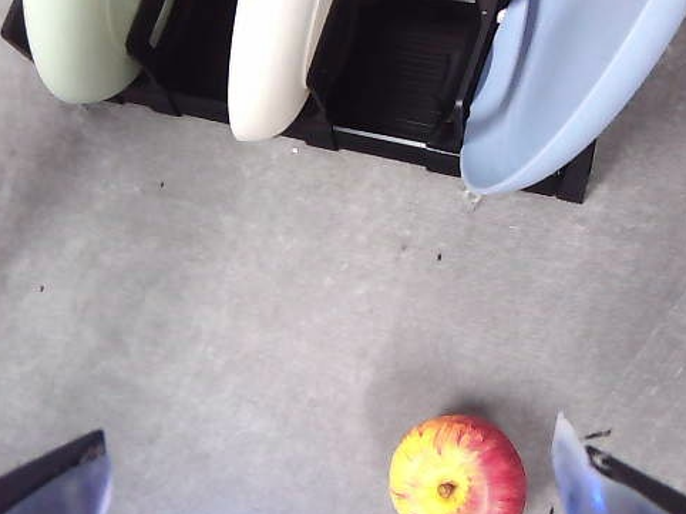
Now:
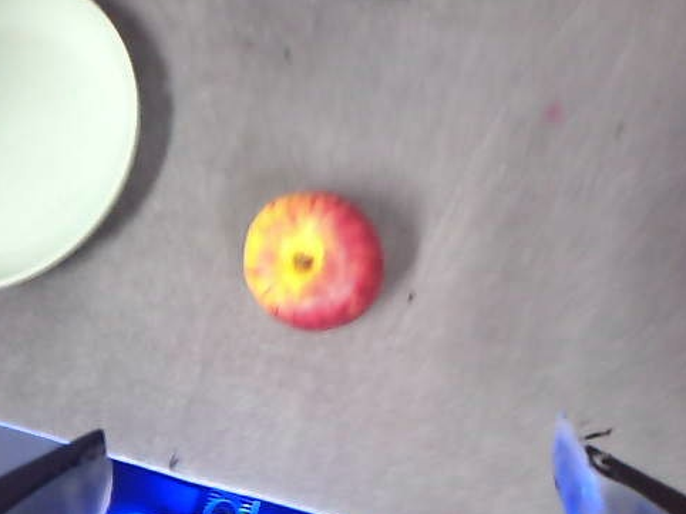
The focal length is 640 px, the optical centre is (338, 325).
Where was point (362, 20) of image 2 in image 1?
[514, 228]
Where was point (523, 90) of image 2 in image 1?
[680, 309]
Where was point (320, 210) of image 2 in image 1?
[467, 445]
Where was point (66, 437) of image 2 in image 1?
out of view
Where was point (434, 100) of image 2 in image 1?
[585, 312]
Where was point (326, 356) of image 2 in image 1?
out of view
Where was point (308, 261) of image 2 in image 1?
[452, 486]
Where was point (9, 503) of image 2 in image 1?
on the gripper
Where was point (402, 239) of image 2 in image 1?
[545, 451]
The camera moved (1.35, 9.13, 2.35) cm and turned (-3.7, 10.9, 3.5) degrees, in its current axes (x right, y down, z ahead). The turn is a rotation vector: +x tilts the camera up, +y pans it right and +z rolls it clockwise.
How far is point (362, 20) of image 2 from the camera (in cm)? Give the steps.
Same point in image 1: (514, 228)
Lens distortion: small
Without the rotation = (514, 228) rotated by (3.7, -10.9, -3.5) degrees = (382, 182)
Parallax in y = 182 - 20 = 162 px
Pixels from centre = 182 - 325 = -143 px
Depth = (focal length * move down - pixels from centre * move ahead) / parallax = (640 * 9.13 - (-143) * 2.35) / 162 = (5843.2 - (-336.05)) / 162 = 6179.25 / 162 = 38.1 cm
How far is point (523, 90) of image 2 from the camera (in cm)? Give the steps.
Same point in image 1: (680, 309)
Lens distortion: small
Without the rotation = (680, 309) rotated by (3.7, -10.9, -3.5) degrees = (535, 254)
Parallax in y = 254 - 90 = 164 px
Pixels from centre = 254 - 325 = -71 px
Depth = (focal length * move down - pixels from centre * move ahead) / parallax = (640 * 9.13 - (-71) * 2.35) / 164 = (5843.2 - (-166.85)) / 164 = 6010.05 / 164 = 36.6 cm
